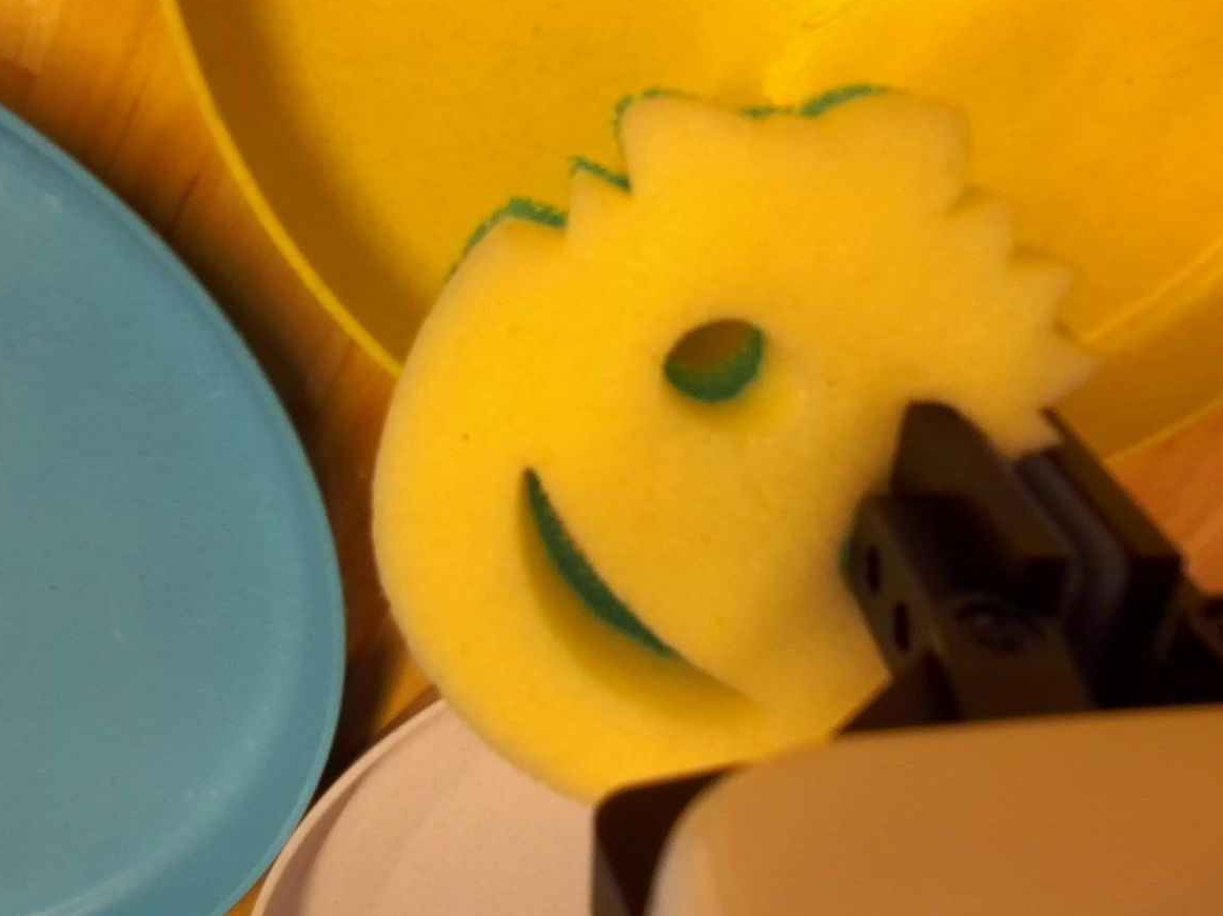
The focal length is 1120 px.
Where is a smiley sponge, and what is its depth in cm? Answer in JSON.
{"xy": [769, 201], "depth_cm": 13.5}
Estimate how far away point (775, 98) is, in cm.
21.0
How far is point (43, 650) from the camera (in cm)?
25.1
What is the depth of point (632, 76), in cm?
20.5
